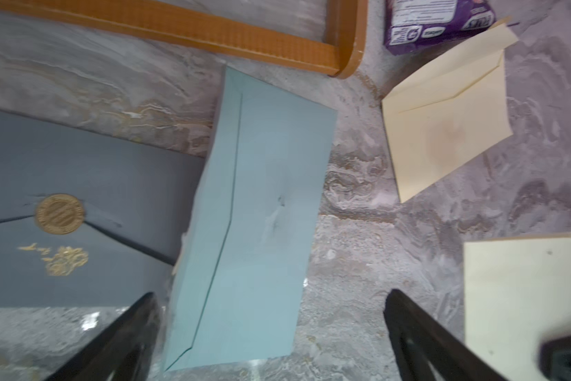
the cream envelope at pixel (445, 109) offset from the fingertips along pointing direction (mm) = 214
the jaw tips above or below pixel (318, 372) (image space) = above
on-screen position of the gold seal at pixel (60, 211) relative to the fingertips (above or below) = above
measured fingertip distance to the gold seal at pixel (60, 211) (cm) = 15
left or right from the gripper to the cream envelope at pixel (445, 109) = right
